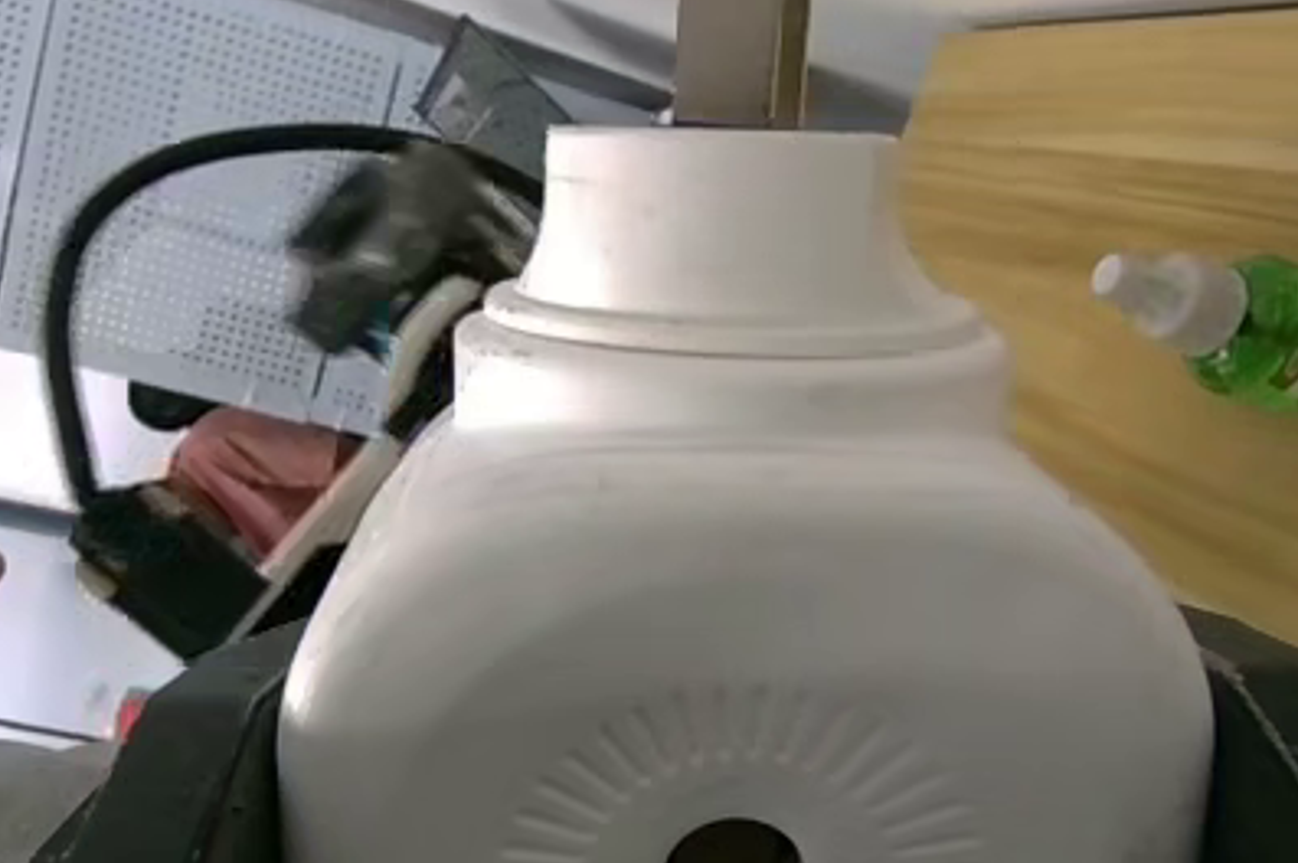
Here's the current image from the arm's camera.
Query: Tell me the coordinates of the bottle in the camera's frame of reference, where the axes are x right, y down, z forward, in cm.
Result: (19.1, -5.3, 36.3)
